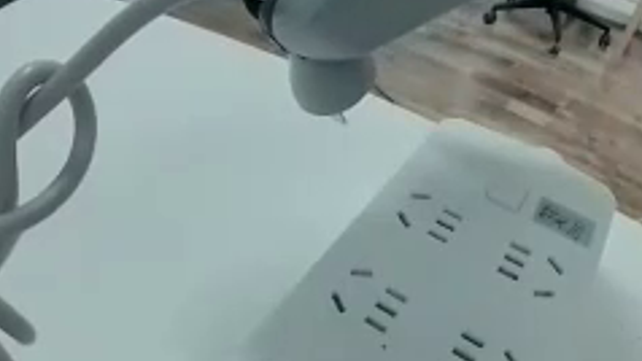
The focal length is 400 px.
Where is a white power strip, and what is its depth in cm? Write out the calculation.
Position in the image: (443, 297)
Endpoints: (314, 262), (588, 326)
Apparent size = sqrt((588 - 314)**2 + (326 - 262)**2) = 281 px
Real size ~ 9.6 cm
Depth = focal length * real size / apparent size = 400 * 9.6 / 281 = 13.7 cm
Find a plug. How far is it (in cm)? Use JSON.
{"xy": [322, 82], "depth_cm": 10.1}
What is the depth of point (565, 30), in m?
2.036
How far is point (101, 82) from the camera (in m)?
0.274
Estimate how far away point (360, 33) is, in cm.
8.2
